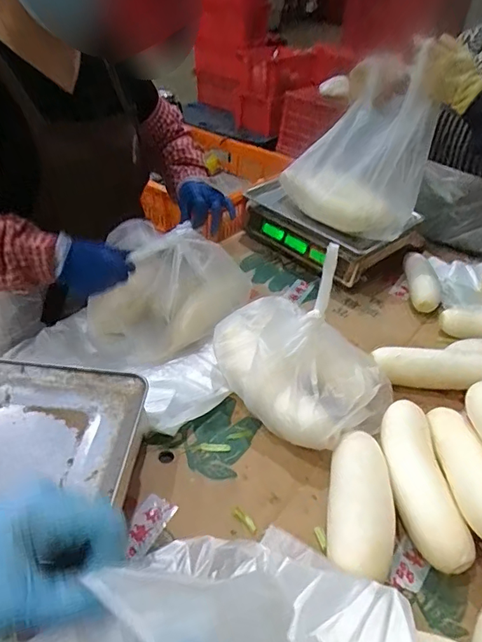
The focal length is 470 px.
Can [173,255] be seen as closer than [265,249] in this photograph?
Yes

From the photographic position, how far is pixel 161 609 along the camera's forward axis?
231 mm

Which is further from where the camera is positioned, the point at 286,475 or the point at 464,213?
the point at 464,213

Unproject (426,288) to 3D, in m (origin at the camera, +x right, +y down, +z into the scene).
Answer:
(0.346, -0.060, 0.881)

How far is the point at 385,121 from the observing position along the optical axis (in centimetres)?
85.3

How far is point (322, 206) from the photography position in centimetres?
92.7

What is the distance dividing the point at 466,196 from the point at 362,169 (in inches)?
11.11

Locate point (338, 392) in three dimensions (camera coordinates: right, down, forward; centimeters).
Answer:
(13.5, 9.9, 65.7)

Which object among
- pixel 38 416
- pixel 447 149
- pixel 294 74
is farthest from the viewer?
pixel 294 74

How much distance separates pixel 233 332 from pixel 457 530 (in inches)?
15.30

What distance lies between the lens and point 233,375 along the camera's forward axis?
68.2cm

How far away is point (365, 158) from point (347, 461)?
1.829 feet

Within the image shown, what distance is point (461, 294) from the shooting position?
965 millimetres

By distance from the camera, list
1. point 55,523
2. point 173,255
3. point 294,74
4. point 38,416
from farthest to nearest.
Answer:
point 294,74, point 173,255, point 38,416, point 55,523

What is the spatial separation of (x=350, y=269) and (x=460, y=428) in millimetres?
407

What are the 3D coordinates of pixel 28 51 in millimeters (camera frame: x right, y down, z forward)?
(-266, -337, 593)

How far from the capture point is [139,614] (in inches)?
9.22

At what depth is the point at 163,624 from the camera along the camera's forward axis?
0.229 meters

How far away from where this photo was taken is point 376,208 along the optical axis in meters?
0.881

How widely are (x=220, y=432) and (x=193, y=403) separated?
5.7 centimetres

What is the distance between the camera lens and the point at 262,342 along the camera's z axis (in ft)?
2.101

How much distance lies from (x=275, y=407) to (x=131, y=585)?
41.6cm

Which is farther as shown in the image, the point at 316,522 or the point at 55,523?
the point at 316,522
